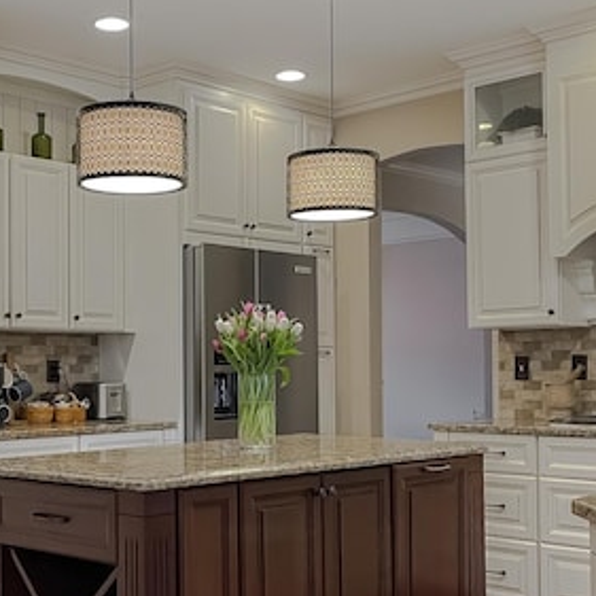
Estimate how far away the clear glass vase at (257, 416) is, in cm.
340.6
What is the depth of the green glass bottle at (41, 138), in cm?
516.8
